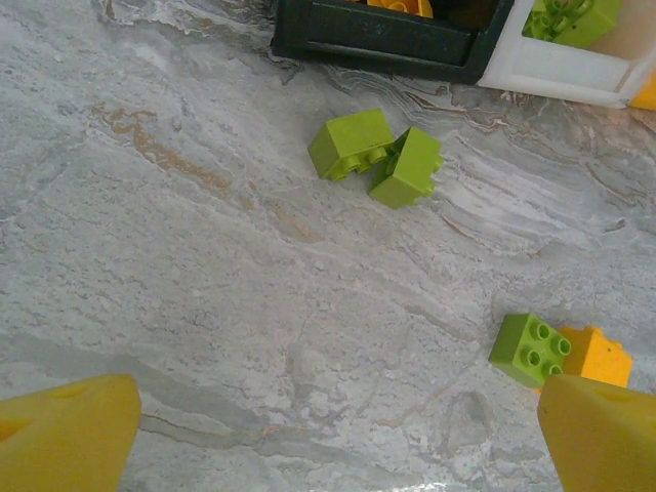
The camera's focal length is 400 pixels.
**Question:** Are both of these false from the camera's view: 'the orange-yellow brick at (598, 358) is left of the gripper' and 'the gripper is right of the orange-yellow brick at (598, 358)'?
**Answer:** Yes.

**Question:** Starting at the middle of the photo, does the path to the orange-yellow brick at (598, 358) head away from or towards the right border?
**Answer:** Towards.

